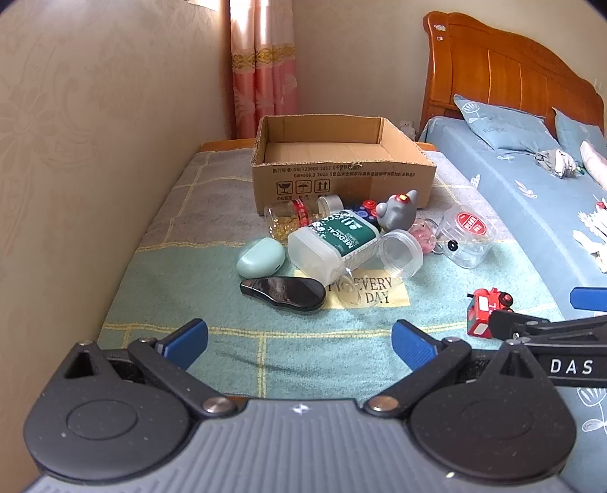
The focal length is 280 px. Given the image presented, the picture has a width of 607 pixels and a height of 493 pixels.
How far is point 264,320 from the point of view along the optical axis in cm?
26.6

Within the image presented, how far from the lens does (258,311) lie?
0.27 metres

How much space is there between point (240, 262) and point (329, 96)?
1396mm

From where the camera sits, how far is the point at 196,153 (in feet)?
1.88

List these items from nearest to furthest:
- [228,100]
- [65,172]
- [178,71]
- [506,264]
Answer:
1. [65,172]
2. [506,264]
3. [178,71]
4. [228,100]

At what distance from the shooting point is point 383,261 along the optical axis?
30.8 centimetres

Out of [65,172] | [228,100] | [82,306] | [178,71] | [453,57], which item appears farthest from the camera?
[453,57]

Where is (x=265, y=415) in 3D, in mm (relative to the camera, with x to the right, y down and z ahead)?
(-8, 36, 56)

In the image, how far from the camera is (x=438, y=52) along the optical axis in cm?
102.7

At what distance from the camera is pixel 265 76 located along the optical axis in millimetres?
725

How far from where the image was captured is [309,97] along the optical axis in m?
1.37

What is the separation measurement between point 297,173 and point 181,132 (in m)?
0.30

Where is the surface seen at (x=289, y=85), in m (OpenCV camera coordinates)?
(-0.046, -0.725, 1.056)

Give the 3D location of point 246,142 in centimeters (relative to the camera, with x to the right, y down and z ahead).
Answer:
(-12.3, -25.4, 59.6)

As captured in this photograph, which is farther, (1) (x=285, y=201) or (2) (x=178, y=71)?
(2) (x=178, y=71)

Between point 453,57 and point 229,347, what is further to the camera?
point 453,57

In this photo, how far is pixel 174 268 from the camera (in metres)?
0.32

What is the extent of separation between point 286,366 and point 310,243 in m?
0.12

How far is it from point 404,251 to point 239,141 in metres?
0.47

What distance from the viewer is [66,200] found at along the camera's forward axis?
202 millimetres

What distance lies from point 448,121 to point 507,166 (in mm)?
465

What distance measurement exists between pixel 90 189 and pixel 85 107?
0.307ft
